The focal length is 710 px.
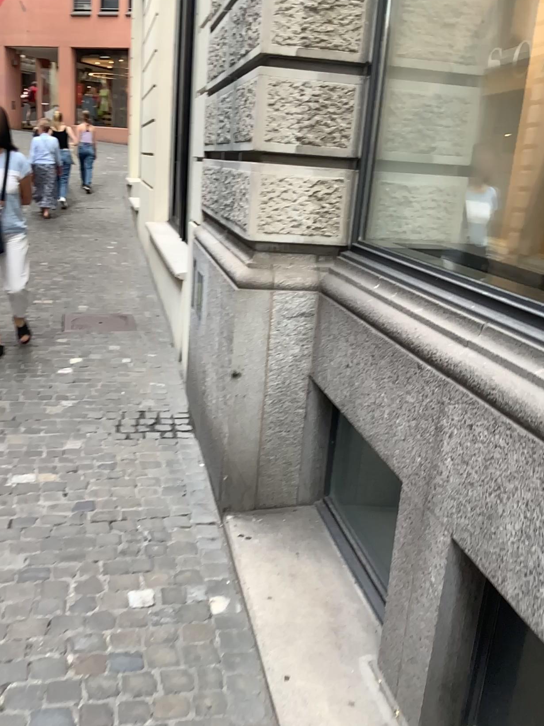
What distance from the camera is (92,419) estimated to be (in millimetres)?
3952

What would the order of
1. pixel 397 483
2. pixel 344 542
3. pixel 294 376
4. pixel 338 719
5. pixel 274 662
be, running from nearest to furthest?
pixel 338 719
pixel 274 662
pixel 397 483
pixel 344 542
pixel 294 376

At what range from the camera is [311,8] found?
2444mm

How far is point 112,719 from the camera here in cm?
181

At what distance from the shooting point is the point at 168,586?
2.42 metres

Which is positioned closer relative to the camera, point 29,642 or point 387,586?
point 387,586

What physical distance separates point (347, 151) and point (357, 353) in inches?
32.3

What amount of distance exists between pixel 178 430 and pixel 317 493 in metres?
1.20

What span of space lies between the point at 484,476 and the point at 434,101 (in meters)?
1.75

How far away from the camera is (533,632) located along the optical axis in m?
1.33

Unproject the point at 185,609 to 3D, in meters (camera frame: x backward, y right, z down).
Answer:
(-2.29, -0.28, 0.80)

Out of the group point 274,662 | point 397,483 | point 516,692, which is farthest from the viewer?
point 397,483

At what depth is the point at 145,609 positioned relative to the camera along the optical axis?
2277mm

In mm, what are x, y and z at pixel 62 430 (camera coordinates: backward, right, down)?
(-3772, -1127, 361)

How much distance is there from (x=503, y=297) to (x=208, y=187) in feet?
7.39

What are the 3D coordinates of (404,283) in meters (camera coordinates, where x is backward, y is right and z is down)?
(-2.06, 0.38, -0.23)

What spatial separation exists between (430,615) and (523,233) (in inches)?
110

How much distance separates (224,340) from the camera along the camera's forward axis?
3025 millimetres

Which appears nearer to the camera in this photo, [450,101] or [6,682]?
[6,682]

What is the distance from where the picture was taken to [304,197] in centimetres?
264

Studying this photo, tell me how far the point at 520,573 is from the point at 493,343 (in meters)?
0.49

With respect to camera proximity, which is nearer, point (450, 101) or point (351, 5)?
point (351, 5)

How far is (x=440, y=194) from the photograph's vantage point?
110 inches
